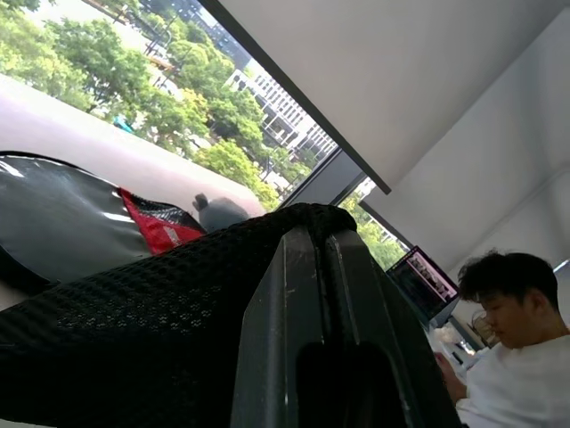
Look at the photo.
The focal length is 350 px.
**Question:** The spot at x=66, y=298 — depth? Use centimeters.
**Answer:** Roughly 12.5 centimeters

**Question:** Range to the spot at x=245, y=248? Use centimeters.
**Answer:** Roughly 10.5 centimeters

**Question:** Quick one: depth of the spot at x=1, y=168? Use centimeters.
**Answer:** Roughly 29.3 centimeters

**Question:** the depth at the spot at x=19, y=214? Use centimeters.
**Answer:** Roughly 27.0 centimeters

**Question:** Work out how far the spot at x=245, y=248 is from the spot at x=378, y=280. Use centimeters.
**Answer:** Roughly 4.6 centimeters

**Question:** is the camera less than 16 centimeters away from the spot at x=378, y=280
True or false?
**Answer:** True

